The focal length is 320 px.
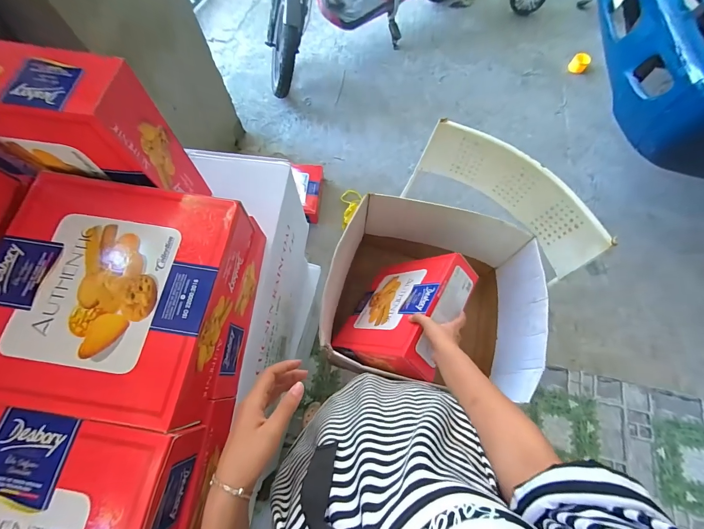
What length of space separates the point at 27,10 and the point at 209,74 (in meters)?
0.587

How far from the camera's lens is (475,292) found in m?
0.956

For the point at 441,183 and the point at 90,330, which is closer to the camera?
the point at 90,330

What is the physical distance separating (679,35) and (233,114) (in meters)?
1.702

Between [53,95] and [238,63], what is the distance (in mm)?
1956

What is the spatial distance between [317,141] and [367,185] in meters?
0.358

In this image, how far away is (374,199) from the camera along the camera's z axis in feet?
2.952

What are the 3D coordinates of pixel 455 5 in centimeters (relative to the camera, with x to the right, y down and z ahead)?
(68.1, -170.2, 208.1)

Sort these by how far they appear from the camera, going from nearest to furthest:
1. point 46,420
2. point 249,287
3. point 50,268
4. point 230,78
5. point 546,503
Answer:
point 546,503 < point 46,420 < point 50,268 < point 249,287 < point 230,78

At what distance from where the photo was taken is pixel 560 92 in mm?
1747

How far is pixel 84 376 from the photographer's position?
336mm

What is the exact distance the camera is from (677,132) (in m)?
0.977

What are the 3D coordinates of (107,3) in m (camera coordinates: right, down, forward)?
(-0.665, -0.708, 0.861)

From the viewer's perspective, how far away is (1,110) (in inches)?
13.56

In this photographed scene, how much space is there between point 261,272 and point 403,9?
89.91 inches

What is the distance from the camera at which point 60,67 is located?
352 mm

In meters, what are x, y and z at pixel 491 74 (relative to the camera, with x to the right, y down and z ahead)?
(0.807, -1.103, 1.839)

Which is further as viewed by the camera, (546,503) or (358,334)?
(358,334)

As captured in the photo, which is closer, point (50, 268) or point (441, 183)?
point (50, 268)

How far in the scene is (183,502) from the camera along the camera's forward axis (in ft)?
1.204

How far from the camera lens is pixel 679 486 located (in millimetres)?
1138

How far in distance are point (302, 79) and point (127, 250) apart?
71.75 inches

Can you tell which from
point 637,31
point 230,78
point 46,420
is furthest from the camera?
point 230,78
